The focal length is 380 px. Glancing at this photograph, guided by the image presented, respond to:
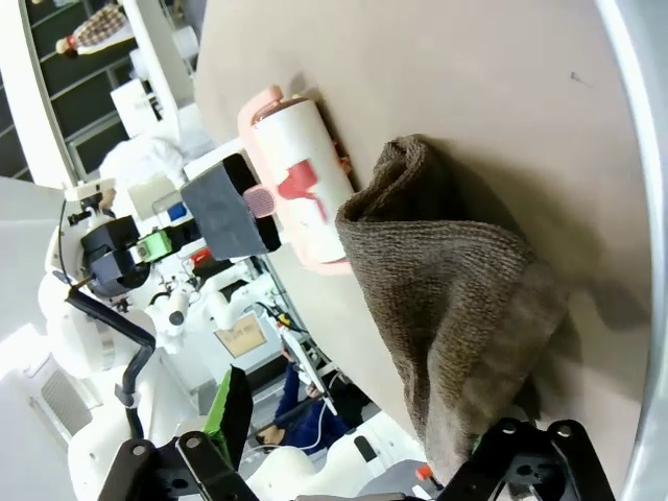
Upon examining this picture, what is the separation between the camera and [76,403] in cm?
243.6

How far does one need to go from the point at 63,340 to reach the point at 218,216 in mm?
292

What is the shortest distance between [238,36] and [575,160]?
0.308 m

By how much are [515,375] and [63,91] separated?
6281 mm

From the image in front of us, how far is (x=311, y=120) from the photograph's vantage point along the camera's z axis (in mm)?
222

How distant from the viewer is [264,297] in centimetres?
214.1

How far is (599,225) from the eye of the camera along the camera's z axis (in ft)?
0.326

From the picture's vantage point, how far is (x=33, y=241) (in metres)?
2.996

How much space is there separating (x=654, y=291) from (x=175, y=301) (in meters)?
1.604

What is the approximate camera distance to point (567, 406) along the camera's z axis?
0.150 metres

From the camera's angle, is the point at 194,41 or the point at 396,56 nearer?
the point at 396,56

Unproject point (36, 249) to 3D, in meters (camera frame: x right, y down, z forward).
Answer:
(-2.977, -0.091, 2.986)

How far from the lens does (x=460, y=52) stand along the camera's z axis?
11.5 cm

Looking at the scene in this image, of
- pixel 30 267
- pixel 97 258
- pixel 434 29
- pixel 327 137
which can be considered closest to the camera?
pixel 434 29

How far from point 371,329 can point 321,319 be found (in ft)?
0.791

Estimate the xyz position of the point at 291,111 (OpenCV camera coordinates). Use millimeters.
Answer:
(-25, -89, 216)

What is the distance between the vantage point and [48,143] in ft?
13.454

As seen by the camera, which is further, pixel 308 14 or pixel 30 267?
pixel 30 267

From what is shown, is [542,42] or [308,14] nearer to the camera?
[542,42]

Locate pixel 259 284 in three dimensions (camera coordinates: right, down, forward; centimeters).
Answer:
(-41.8, 14.3, 212.6)

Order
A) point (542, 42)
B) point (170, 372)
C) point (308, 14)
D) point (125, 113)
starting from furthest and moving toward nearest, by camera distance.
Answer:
1. point (170, 372)
2. point (125, 113)
3. point (308, 14)
4. point (542, 42)

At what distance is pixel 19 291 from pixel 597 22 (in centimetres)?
356.0

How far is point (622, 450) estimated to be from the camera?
121 millimetres
